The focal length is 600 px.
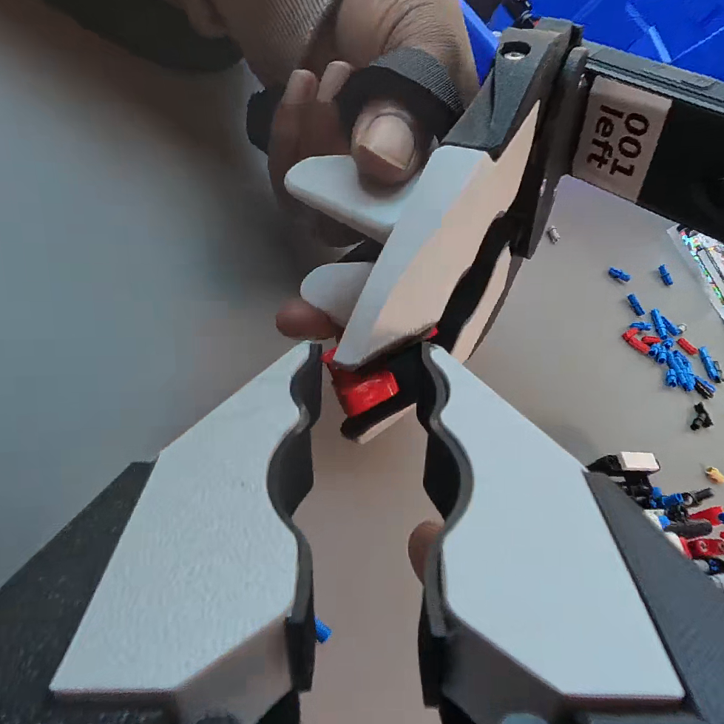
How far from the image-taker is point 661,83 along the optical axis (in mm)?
209

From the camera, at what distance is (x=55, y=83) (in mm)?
238

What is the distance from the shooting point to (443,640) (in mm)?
72

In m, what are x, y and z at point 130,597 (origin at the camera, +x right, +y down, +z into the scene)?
(-0.028, 0.029, 0.071)

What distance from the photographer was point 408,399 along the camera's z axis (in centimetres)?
14.6

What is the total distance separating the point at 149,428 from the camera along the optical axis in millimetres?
186

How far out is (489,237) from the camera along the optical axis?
0.655ft

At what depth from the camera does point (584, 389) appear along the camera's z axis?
1.042 ft

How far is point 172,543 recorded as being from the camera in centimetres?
7.9

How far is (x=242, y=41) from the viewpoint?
0.837 feet
